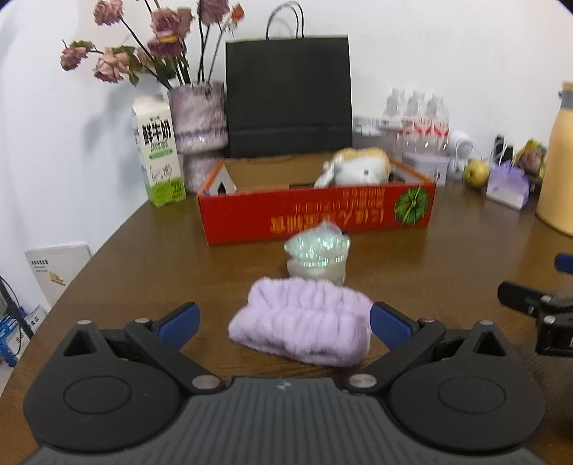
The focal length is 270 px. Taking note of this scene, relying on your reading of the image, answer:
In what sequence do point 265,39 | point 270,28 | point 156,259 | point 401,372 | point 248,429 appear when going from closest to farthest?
point 248,429 < point 401,372 < point 156,259 < point 265,39 < point 270,28

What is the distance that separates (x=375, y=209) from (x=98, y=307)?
370mm

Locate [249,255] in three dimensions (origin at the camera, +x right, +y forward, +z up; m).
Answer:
(-0.045, 0.331, -0.021)

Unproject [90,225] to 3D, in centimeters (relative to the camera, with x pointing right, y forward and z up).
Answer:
(-63.8, 70.5, 4.1)

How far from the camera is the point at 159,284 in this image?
284 mm

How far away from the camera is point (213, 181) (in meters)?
0.402

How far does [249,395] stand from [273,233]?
0.983ft

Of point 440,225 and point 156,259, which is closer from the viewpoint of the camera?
point 156,259

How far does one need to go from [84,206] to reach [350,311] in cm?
86.2

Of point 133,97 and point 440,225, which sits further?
point 133,97

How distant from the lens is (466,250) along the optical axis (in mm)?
306

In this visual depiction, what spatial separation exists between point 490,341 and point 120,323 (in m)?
0.294

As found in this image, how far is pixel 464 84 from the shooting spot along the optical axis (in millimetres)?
553

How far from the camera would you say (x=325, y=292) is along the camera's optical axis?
0.183m

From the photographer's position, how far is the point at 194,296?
10.44 inches

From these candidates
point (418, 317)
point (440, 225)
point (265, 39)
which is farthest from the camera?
point (265, 39)

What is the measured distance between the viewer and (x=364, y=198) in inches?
13.22

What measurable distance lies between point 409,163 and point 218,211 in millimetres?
458

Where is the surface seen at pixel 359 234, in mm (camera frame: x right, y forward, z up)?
(102, 359, 6)

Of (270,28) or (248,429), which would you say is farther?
(270,28)

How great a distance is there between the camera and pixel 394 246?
328 mm

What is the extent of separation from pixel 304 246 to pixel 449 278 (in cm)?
17.5

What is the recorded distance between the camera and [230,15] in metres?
0.317
